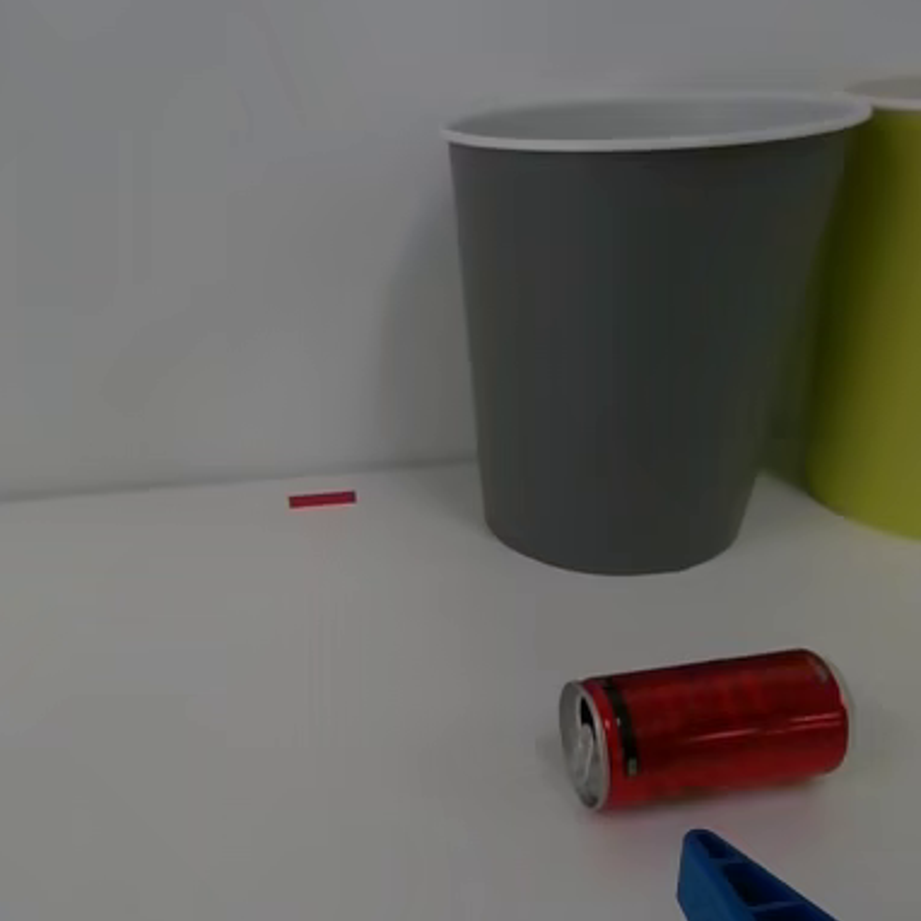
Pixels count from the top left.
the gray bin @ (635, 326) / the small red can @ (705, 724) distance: 19.9 cm
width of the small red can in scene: 5.2 cm
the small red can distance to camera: 35.9 cm
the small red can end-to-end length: 10.9 cm
